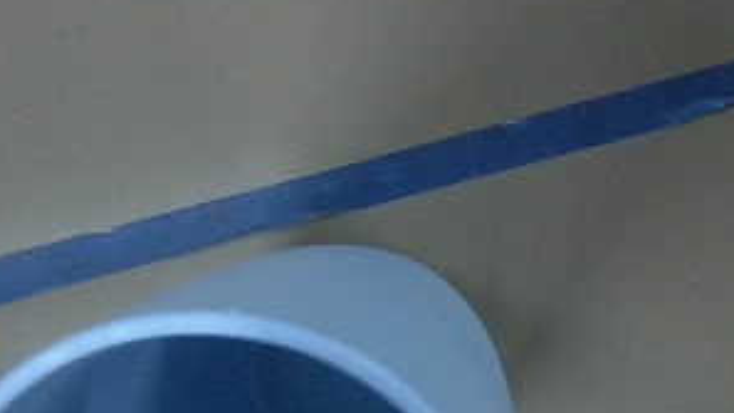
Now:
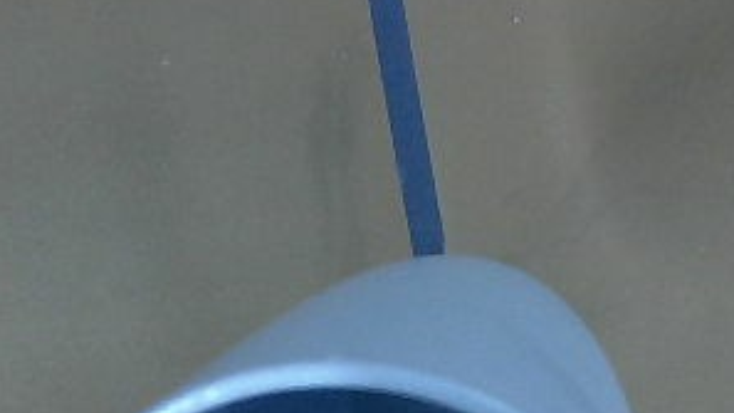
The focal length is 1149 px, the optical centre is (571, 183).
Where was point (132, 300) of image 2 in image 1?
out of view
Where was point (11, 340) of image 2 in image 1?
out of view
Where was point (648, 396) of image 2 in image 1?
out of view
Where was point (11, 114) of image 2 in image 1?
out of view
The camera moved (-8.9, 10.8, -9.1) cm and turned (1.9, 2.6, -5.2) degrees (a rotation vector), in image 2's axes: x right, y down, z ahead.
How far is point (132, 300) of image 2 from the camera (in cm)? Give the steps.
Same point in image 1: out of view, so can't triangulate
Depth ≈ 33.9 cm
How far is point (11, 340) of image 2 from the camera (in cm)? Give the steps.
Same point in image 1: out of view, so can't triangulate
Depth ≈ 33.9 cm
